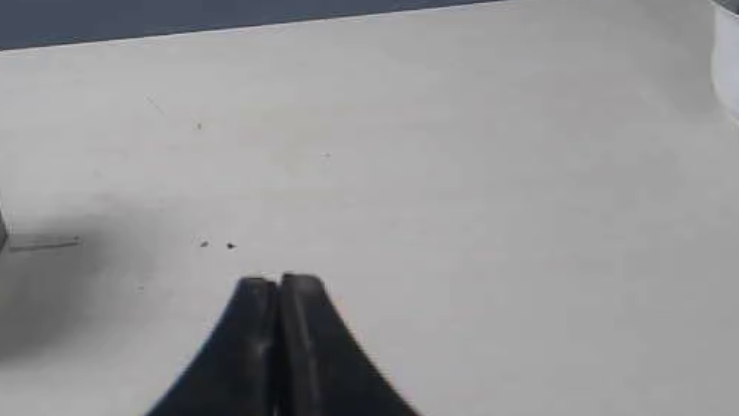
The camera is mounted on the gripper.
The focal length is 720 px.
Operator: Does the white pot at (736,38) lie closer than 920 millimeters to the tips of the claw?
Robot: Yep.
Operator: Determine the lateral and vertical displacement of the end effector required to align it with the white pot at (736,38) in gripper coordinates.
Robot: Right 286 millimeters, down 31 millimeters.
